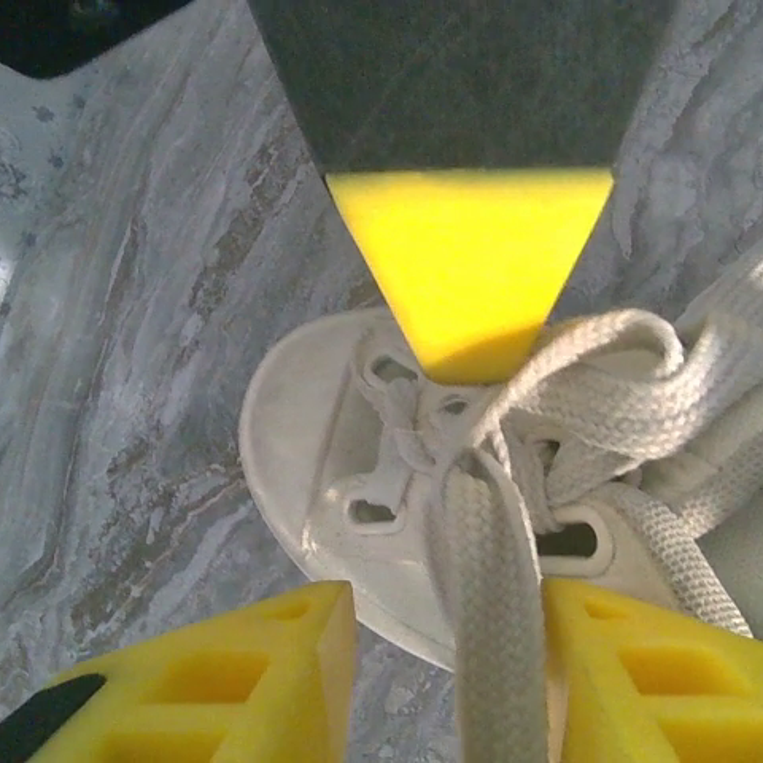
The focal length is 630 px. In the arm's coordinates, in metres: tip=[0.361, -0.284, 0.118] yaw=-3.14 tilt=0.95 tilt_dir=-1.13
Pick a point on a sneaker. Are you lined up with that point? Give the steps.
Sneaker: pixel (657, 461)
Where the gripper would land if lowered straight down: (627, 624)
Error right in the image ≈ 0.029 m
Error up in the image ≈ 0.024 m
Image right, in the arm's axes = (cos(yaw), sin(yaw)) = (cos(-3.14), sin(-3.14)) = (-1.000, -0.002)
Image up, in the arm's axes = (-sin(yaw), cos(yaw)) = (0.002, -1.000)
Move = error right · image right + error up · image up = 0.029 · (-1.000, -0.002) + 0.024 · (0.002, -1.000) = (-0.029, -0.024) m
Target = tip + move = (0.361, -0.284) + (-0.029, -0.024) = (0.332, -0.308) m
Length of the move = √((-0.029)² + (-0.024)²) = 0.038 m
Lined up (within 0.02 m)? 0.038 ≥ 0.02, so no
